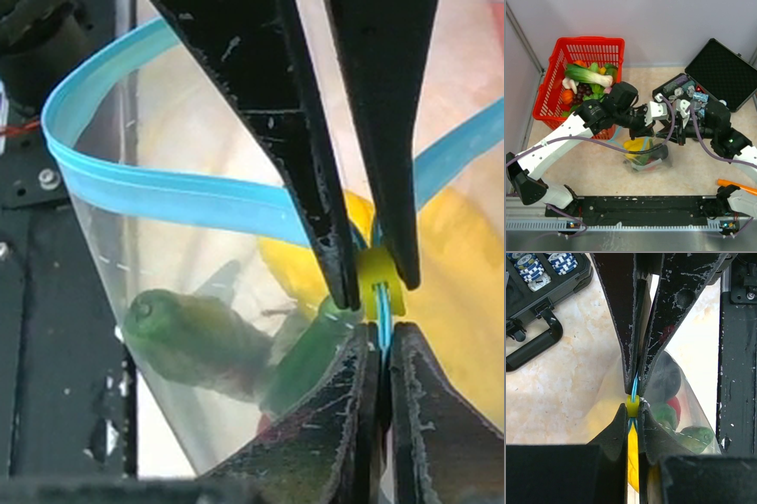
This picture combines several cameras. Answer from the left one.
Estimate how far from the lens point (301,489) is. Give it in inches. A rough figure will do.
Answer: about 3 in
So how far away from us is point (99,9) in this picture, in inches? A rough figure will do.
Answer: about 23 in
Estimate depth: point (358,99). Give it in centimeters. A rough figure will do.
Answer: about 11 cm
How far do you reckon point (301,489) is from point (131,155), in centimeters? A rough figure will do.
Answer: about 46 cm
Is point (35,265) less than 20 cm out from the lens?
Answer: no
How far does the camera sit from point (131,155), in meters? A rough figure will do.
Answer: about 0.52 m
